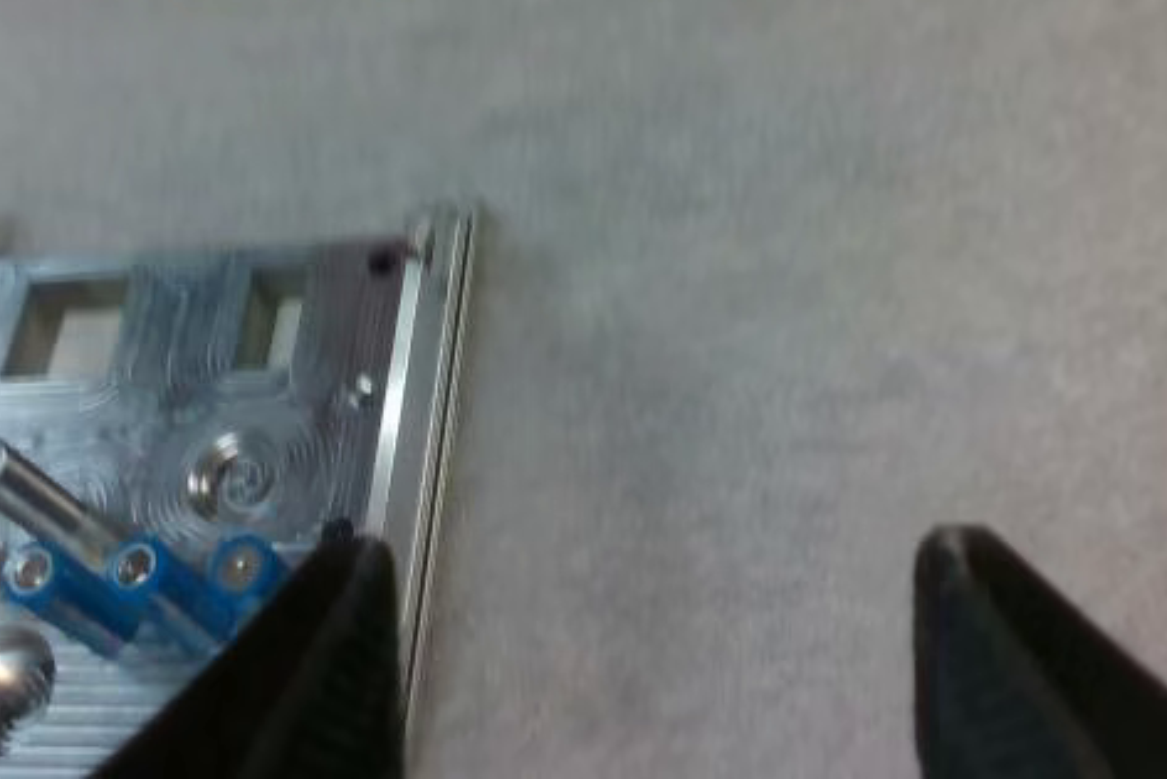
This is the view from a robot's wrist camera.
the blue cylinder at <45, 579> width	1.9 centimeters
